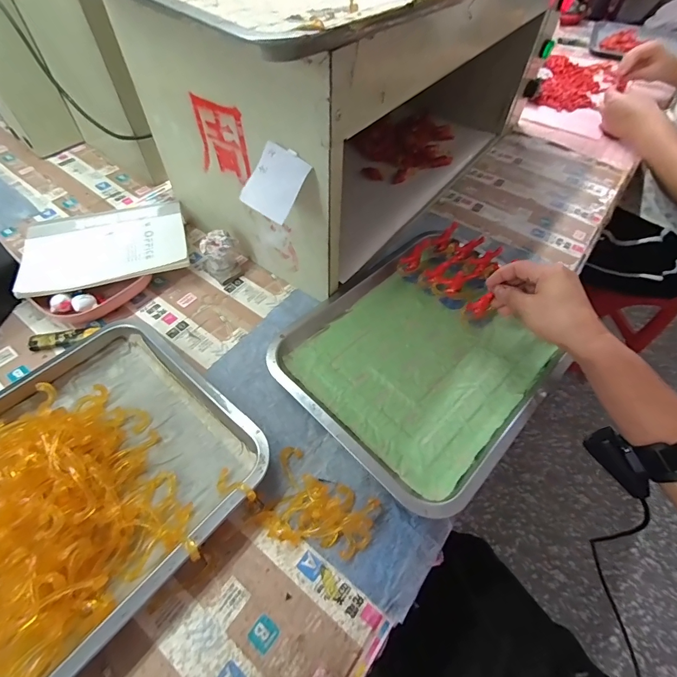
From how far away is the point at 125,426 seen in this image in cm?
37.6

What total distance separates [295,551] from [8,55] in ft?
2.58

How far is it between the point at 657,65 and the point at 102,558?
3.880ft

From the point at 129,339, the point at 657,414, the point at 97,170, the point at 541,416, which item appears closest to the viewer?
the point at 657,414

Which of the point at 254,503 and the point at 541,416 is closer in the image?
the point at 254,503

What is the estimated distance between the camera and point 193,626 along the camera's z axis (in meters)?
0.29

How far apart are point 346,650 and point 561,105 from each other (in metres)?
1.02

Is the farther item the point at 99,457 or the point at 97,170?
the point at 97,170

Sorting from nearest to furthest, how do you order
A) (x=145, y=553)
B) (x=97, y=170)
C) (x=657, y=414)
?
(x=145, y=553)
(x=657, y=414)
(x=97, y=170)

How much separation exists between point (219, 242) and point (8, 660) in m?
0.42

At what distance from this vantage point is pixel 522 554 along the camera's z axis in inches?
36.69

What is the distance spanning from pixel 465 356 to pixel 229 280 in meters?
0.32

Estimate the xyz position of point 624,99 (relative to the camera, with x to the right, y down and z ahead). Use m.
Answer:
(0.530, -0.442, 0.686)

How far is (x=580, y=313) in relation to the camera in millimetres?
362

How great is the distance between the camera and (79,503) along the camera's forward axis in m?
0.31

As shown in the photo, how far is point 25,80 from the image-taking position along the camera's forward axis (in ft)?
1.90

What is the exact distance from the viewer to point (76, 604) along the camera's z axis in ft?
0.93

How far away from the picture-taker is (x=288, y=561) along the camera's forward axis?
0.32 meters

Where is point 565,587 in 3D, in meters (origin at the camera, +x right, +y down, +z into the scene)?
(0.549, 0.603, 0.897)

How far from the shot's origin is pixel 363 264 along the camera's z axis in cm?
51.8

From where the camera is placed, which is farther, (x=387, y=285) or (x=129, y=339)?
(x=387, y=285)

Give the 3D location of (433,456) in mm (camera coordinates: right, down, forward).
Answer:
(95, 119, 373)

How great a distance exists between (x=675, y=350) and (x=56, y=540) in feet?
5.29
